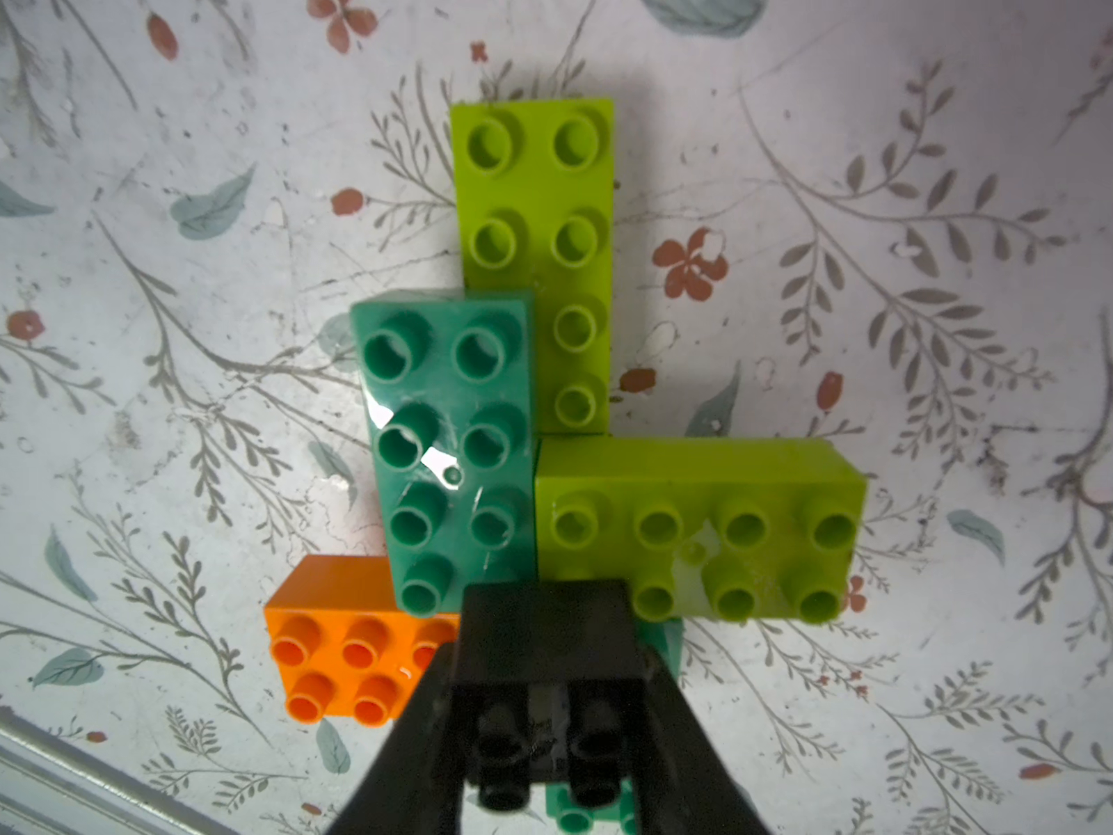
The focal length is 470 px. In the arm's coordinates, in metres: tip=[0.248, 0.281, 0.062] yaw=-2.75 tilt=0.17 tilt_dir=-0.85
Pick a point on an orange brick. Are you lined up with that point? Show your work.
Orange brick: at (353, 650)
Going straight down, the gripper lands at: (552, 675)
Gap right in the image ≈ -0.046 m
Gap up in the image ≈ -0.005 m, after correcting for the viewing angle (in raw pixels, the point is above the landing spot)
Image right, in the arm's axes = (cos(yaw), sin(yaw)) = (cos(-2.75), sin(-2.75)) = (-0.924, -0.382)
Image up, in the arm's axes = (-sin(yaw), cos(yaw)) = (0.382, -0.924)
Move = gap right × image right + gap up × image up = -0.046 × (-0.924, -0.382) + (-0.005) × (0.382, -0.924) = (0.041, 0.022) m
Target = tip + move = (0.248, 0.281) + (0.041, 0.022) = (0.289, 0.303) m
Distance to move = √(0.041² + 0.022²) = 0.047 m
Lined up (within 0.02 m)? 0.047 ≥ 0.02, so no
